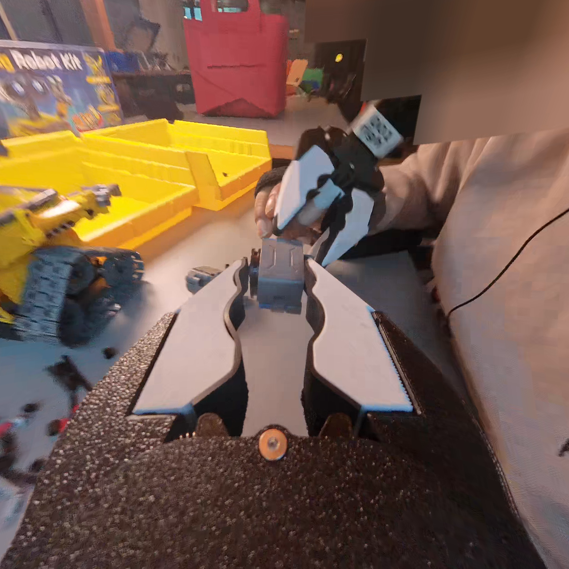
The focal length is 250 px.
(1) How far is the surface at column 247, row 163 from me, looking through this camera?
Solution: approx. 57.6 centimeters
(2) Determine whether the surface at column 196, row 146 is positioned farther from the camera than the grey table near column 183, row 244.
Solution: yes
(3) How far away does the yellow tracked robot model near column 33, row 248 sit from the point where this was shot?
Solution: approx. 20.6 centimeters
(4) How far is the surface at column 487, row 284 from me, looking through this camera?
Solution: approx. 19.6 centimeters
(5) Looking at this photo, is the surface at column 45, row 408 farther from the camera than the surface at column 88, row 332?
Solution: no
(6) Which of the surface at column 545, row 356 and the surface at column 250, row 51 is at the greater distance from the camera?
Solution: the surface at column 250, row 51
